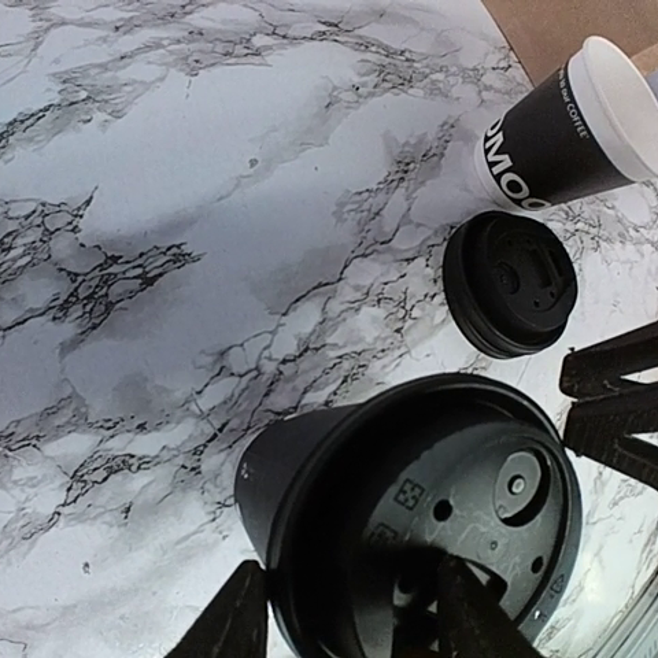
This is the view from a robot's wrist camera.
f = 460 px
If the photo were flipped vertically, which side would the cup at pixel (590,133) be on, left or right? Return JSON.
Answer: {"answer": "right"}
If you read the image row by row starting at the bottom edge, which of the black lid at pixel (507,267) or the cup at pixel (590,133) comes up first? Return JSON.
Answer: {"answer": "the black lid"}
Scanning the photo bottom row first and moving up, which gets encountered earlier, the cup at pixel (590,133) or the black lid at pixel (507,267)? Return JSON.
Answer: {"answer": "the black lid"}
